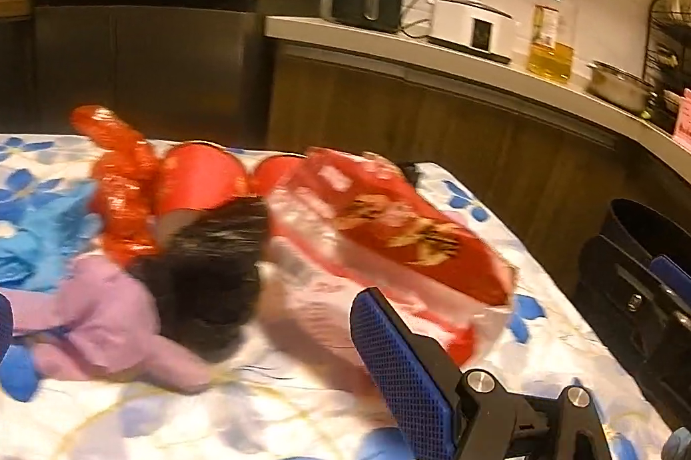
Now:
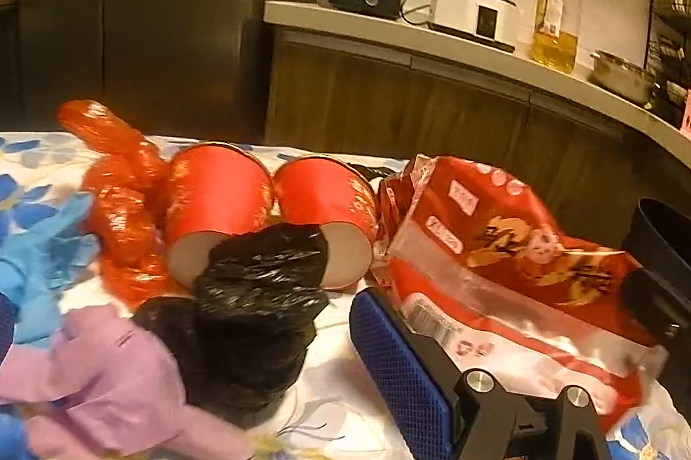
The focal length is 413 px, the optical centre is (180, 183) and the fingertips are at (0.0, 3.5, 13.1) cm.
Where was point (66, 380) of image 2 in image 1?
[67, 311]
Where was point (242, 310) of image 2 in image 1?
[199, 254]
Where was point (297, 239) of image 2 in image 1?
[247, 207]
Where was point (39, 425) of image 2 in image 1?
[43, 349]
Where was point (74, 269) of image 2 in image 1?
[81, 240]
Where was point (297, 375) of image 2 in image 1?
[249, 318]
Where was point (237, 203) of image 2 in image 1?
[214, 189]
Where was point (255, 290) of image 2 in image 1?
[214, 243]
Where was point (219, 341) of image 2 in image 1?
[188, 285]
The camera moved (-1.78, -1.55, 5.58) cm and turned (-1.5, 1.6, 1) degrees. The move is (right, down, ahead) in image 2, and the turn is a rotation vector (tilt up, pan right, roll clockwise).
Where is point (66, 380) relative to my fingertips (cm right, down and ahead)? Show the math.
Same point in image 1: (67, 311)
Lens distortion: too large to triangulate
Depth by eye ≈ 14.3 cm
Right of the camera ≈ -4.5 cm
Down from the camera ≈ 7.7 cm
Offset = (right, down, depth) - fingertips = (-4.5, 7.7, 14.3) - (0.0, 3.5, 13.1) = (-4.5, 4.2, 1.2) cm
Would the fingertips close on that exact spot? no
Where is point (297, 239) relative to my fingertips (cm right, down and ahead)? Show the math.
Same point in image 1: (247, 207)
Lens distortion: small
With the camera's turn undone = (247, 207) rotated by (1.5, -1.6, -1) degrees = (235, 195)
Parallax in x = 235 - 297 = -62 px
Pixels from centre = 235 - 180 = 55 px
Depth = (focal length · move right - pixels from centre · move ahead) / parallax = (413 · (-1.78) - 55 · 5.58) / (-62) = (-735.14 - 306.9) / (-62) = -1042.04 / (-62) = 16.8 cm
Right of the camera ≈ 4.9 cm
Down from the camera ≈ 2.4 cm
Offset = (right, down, depth) - fingertips = (4.9, 2.4, 16.8) - (0.0, 3.5, 13.1) = (4.9, -1.1, 3.7) cm
Would the fingertips close on that exact spot? no
